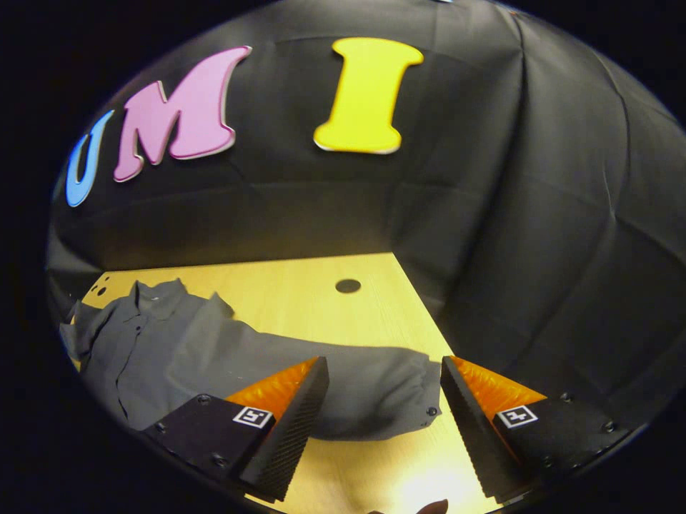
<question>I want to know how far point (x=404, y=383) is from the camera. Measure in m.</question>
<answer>0.222 m</answer>
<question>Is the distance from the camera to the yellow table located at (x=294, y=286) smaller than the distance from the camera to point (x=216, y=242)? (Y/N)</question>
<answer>Y</answer>
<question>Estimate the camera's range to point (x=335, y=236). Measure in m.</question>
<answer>0.530 m</answer>
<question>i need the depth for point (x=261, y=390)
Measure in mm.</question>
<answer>94 mm</answer>
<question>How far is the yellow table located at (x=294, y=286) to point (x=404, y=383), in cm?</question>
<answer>27.2 cm</answer>
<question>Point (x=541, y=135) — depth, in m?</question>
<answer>0.276 m</answer>
